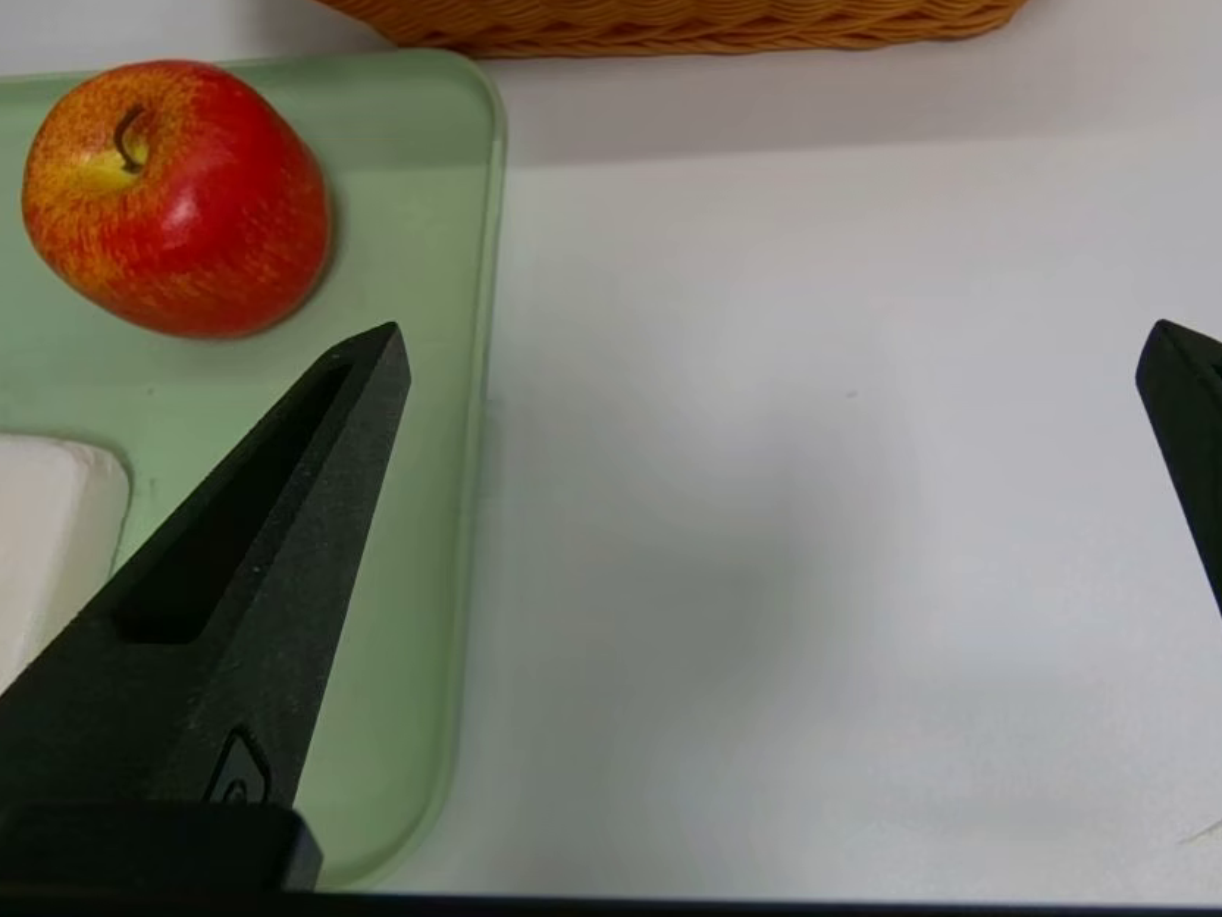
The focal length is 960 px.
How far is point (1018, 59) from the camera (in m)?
0.320
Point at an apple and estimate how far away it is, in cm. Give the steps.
Location: (174, 194)
Edges: (110, 311), (252, 88)
Apparent size = sqrt((252 - 110)^2 + (311 - 88)^2) = 264 px
Actual size: about 7.4 cm
Distance from the camera = focal length * actual size / apparent size = 960 * 7.4 / 264 = 26.9 cm
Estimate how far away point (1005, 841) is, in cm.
24.1
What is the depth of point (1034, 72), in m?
0.318
